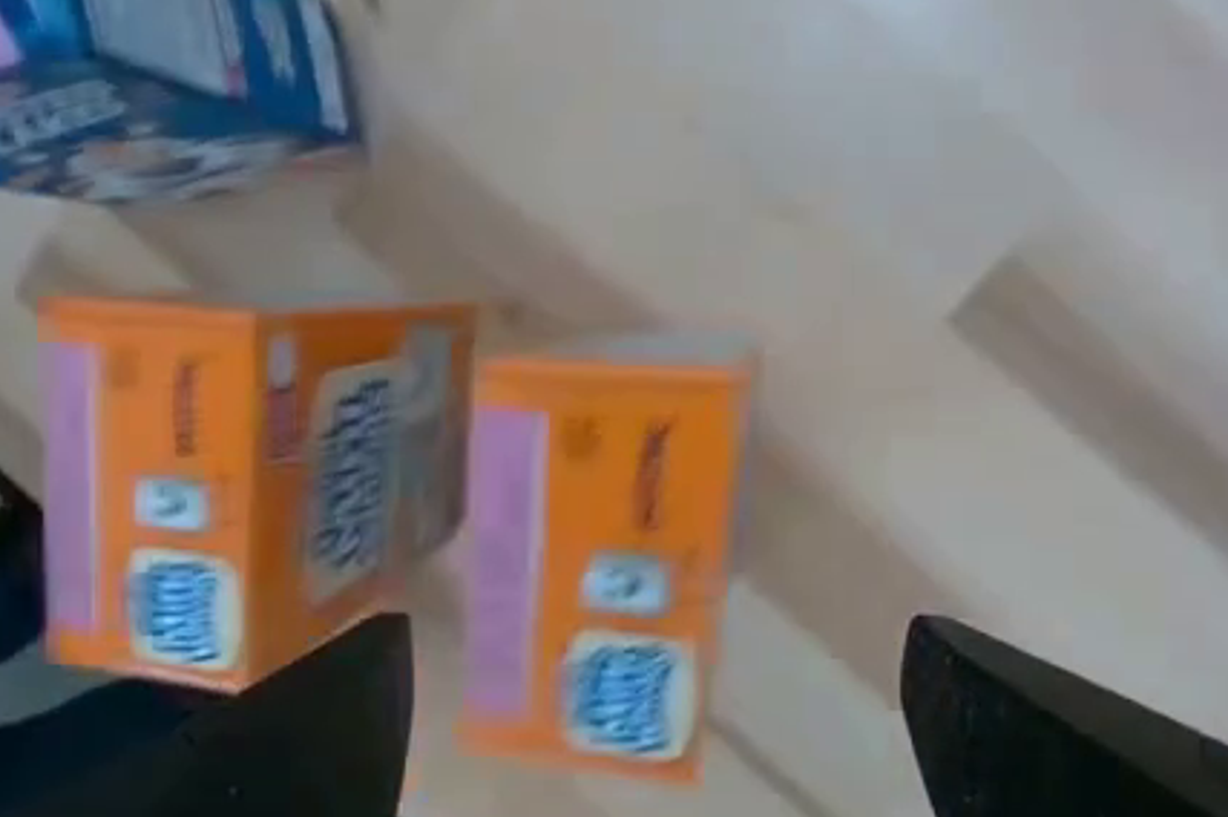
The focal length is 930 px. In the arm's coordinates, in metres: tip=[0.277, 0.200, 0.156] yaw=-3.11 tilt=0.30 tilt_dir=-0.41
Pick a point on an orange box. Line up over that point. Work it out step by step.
Orange box: pixel (257, 430)
Where the gripper would land: (713, 554)
Gap right in the image ~ -0.080 m
Gap up in the image ~ 0.018 m
Image right, in the arm's axes = (cos(yaw), sin(yaw)) = (cos(-3.11), sin(-3.11)) = (-1.000, -0.032)
Image up, in the arm's axes = (-sin(yaw), cos(yaw)) = (0.032, -1.000)
Move = gap right * image right + gap up * image up = -0.080 * (-1.000, -0.032) + 0.018 * (0.032, -1.000) = (0.081, -0.015) m
Target = tip + move = (0.277, 0.200) + (0.081, -0.015) = (0.358, 0.185) m
Distance to move = sqrt(0.081**2 + (-0.015)**2) = 0.082 m
Lined up already (within 0.02 m)? 0.082 >= 0.02, so no
